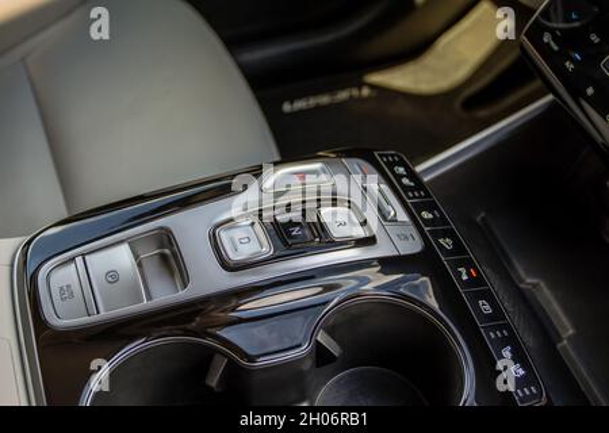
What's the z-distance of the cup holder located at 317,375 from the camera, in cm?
The cup holder located at 317,375 sits about 63 centimetres away.
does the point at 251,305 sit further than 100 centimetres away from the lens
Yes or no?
no
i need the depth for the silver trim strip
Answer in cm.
72 centimetres.
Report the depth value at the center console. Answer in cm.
Roughly 61 centimetres.
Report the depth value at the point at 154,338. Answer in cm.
Somewhere near 59 centimetres.
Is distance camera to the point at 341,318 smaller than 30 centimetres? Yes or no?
no
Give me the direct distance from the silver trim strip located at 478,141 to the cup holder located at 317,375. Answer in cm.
It comes to 17 centimetres.
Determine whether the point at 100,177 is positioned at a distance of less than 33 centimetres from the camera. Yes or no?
no
